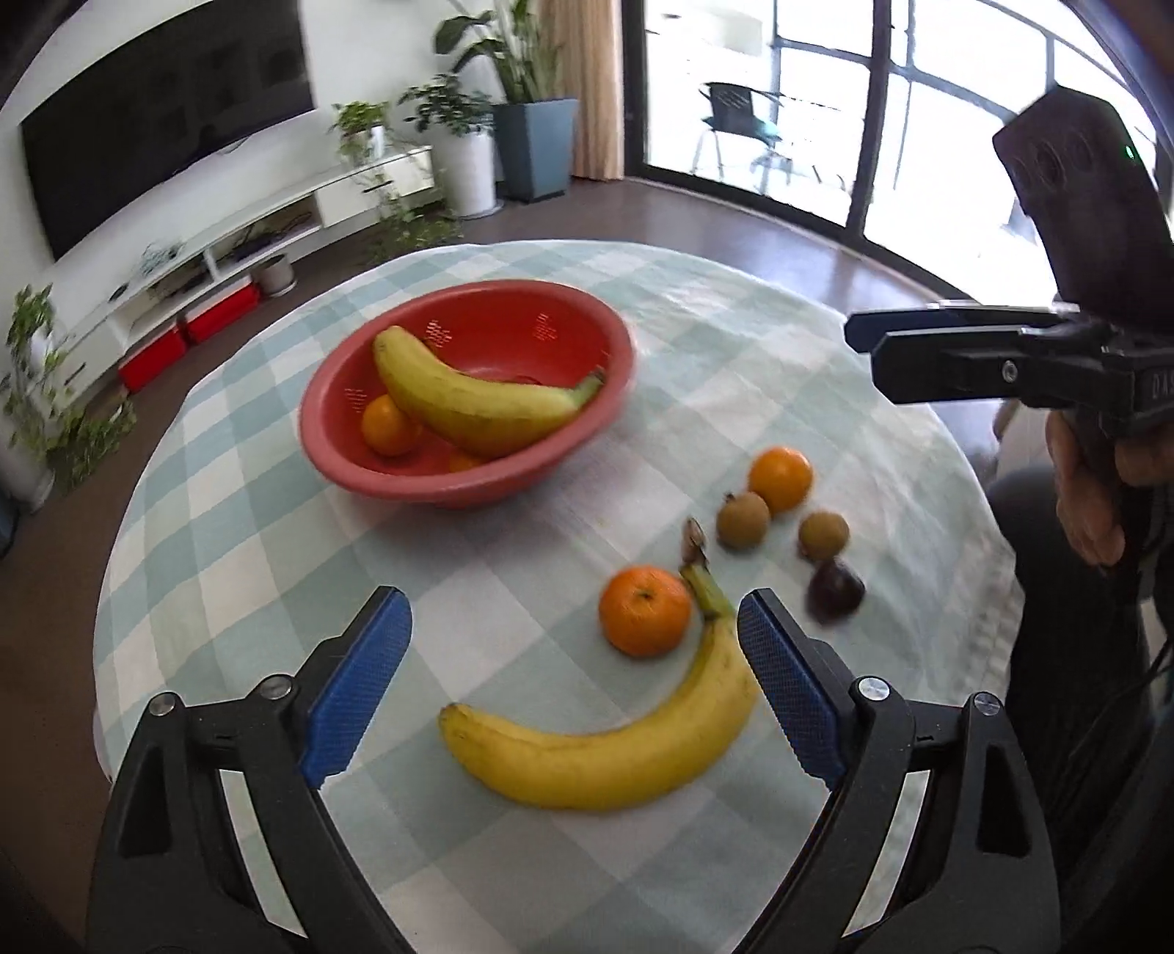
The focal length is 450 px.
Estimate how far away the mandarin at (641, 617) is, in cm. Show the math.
True span: about 4.0 cm
Endpoints: (624, 655), (663, 569)
Apparent span = sqrt((663 - 624)^2 + (655 - 569)^2) = 94 px
Distance = focal length * true span / apparent span = 450 * 4.0 / 94 = 19.1 cm
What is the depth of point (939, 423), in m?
0.27
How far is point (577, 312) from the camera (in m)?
0.28
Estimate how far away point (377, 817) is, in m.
0.14
